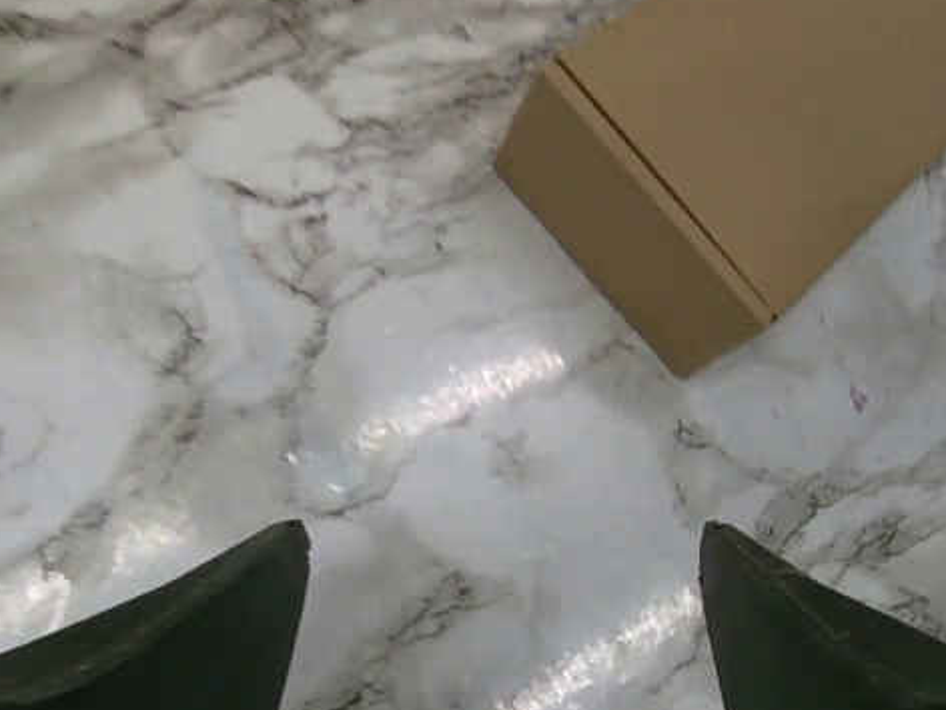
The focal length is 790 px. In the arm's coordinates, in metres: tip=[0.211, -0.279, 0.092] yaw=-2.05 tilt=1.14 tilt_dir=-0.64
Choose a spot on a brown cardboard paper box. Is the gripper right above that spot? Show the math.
Brown cardboard paper box: at (714, 145)
Going straight down, the gripper lands at: (425, 574)
Error right in the picture: about 0.064 m
Error up in the picture: about 0.110 m
Picture right, in the arm's axes = (cos(yaw), sin(yaw)) = (cos(-2.05), sin(-2.05)) = (-0.461, -0.887)
Picture up, in the arm's axes = (-sin(yaw), cos(yaw)) = (0.887, -0.461)
Move = error right * picture right + error up * picture up = 0.064 * (-0.461, -0.887) + 0.110 * (0.887, -0.461) = (0.068, -0.107) m
New position = tip + move = (0.211, -0.279) + (0.068, -0.107) = (0.279, -0.386) m
Length of the move = sqrt(0.068^2 + (-0.107)^2) = 0.127 m
Lined up (within 0.02 m)? 0.127 >= 0.02, so no
